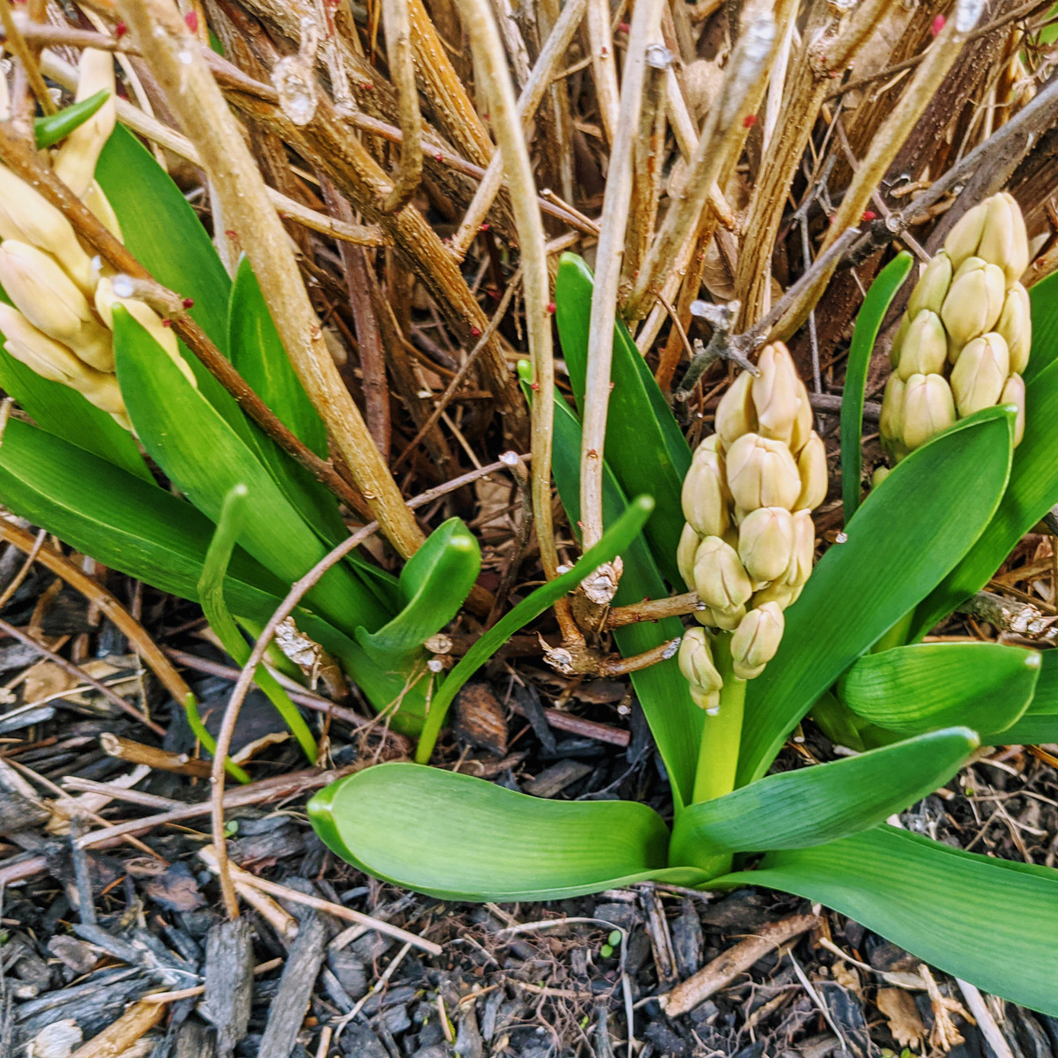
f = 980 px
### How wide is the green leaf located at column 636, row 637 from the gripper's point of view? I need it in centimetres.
2.1 cm

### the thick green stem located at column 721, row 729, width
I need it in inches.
0.5 in

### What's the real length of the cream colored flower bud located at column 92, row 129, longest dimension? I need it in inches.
1.3 in

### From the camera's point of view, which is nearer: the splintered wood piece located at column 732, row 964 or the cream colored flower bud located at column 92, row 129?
the cream colored flower bud

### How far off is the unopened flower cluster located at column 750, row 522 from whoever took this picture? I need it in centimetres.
24.0 cm

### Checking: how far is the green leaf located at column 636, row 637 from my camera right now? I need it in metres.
0.318 m

